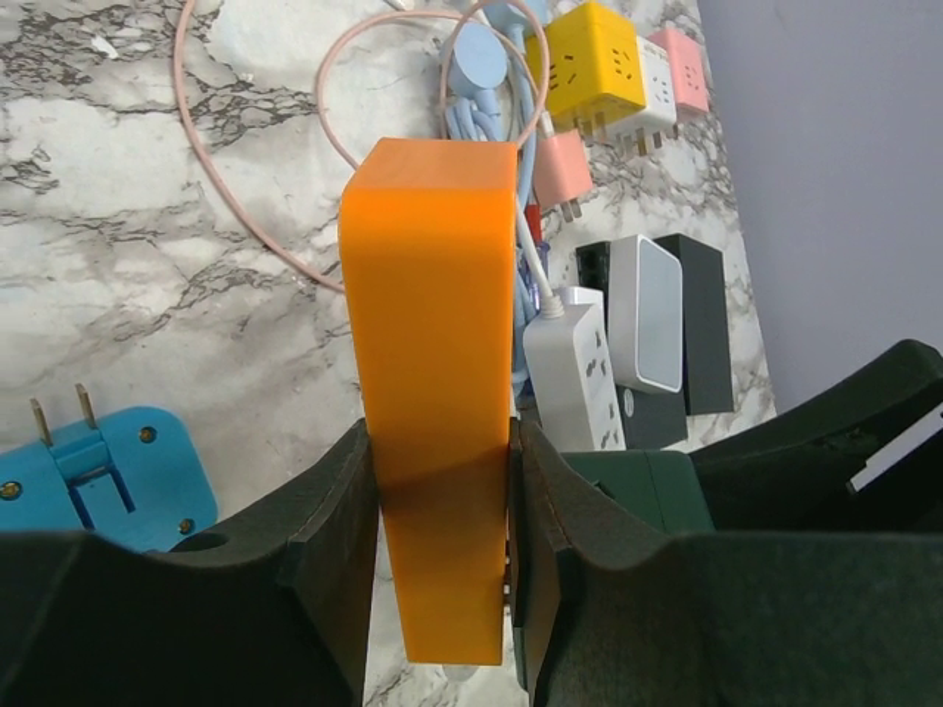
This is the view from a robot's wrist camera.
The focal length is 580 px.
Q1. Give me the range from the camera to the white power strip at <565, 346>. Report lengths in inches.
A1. The camera sees the white power strip at <565, 346> at a depth of 12.4 in.

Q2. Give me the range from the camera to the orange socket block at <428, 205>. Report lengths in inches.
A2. The camera sees the orange socket block at <428, 205> at a depth of 3.8 in.

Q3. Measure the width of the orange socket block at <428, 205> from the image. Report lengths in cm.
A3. The true width of the orange socket block at <428, 205> is 2.9 cm.

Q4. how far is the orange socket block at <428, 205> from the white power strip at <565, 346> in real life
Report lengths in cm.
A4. Taking depth into account, the white power strip at <565, 346> and the orange socket block at <428, 205> are 22.5 cm apart.

